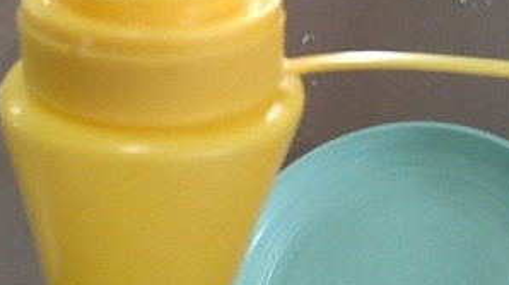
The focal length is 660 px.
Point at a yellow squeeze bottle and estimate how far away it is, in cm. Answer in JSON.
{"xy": [149, 104], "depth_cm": 8.4}
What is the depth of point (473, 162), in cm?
35.8
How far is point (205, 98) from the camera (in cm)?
8.6
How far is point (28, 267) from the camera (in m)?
0.489
